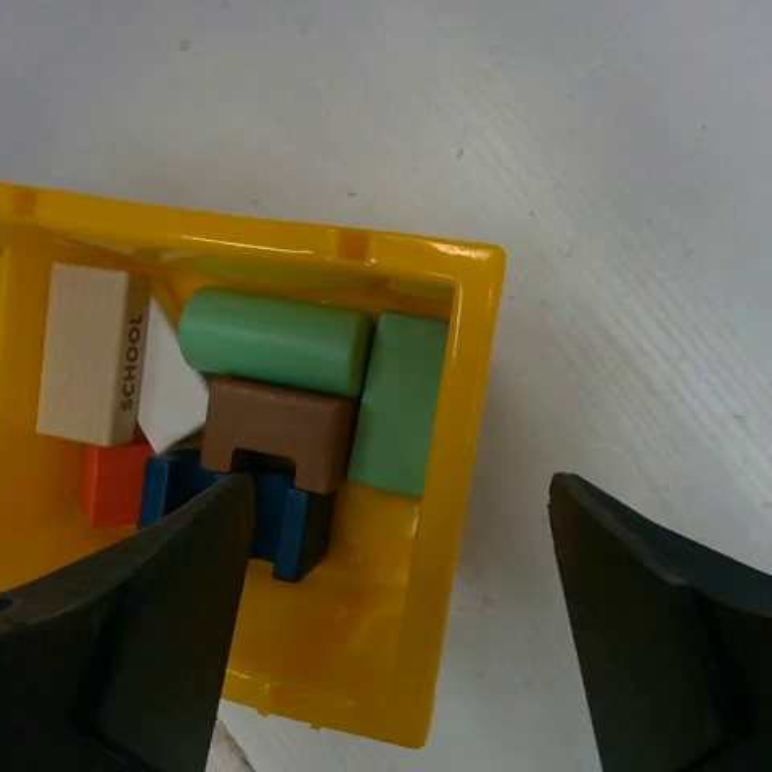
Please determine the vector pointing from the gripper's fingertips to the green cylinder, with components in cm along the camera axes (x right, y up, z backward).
(-3.7, 3.3, -3.2)

